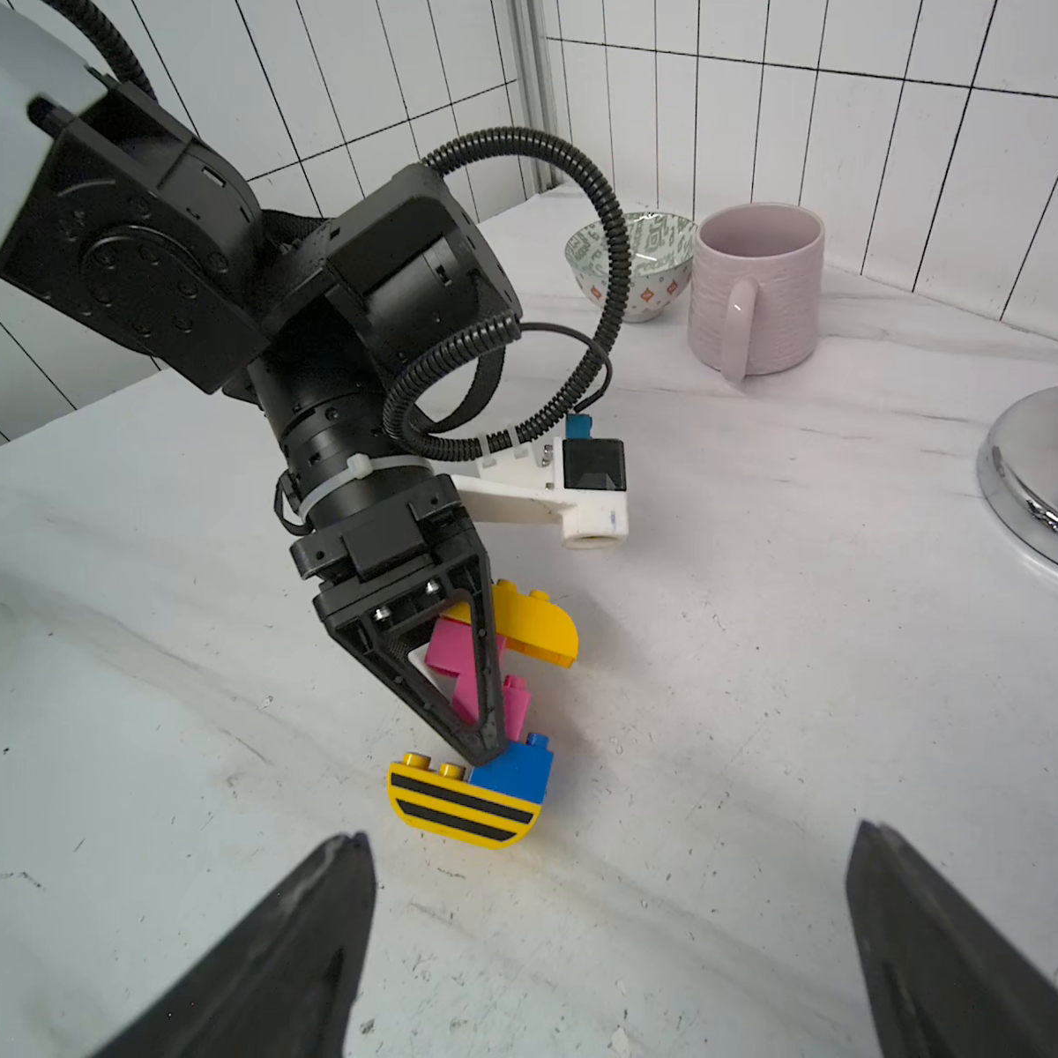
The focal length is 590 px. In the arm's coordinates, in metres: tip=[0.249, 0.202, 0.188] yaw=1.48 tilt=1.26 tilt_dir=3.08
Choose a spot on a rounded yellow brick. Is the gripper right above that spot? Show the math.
Rounded yellow brick: at (533, 631)
Spot straight below the gripper: (638, 1044)
Offset right in the picture ~ -0.042 m
Offset up in the picture ~ 0.127 m
Picture right, in the arm's axes = (cos(yaw), sin(yaw)) = (cos(1.48), sin(1.48)) = (0.091, 0.996)
Picture up, in the arm's axes = (-sin(yaw), cos(yaw)) = (-0.996, 0.091)
Move = offset right * picture right + offset up * picture up = -0.042 * (0.091, 0.996) + 0.127 * (-0.996, 0.091) = (-0.130, -0.030) m
Goal = tip + move = (0.249, 0.202) + (-0.130, -0.030) = (0.119, 0.172) m
Distance to move = sqrt((-0.130)**2 + (-0.030)**2) = 0.133 m
Lined up (within 0.02 m)? 0.133 >= 0.02, so no
